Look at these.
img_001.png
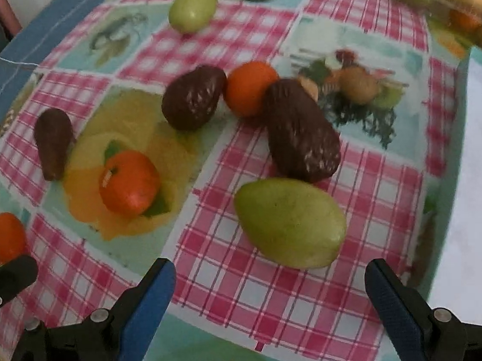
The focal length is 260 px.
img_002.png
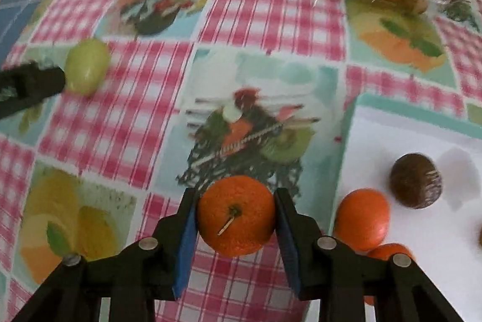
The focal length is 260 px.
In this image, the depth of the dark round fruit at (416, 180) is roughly 0.120 m.
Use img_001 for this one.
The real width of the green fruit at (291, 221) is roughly 0.049 m.
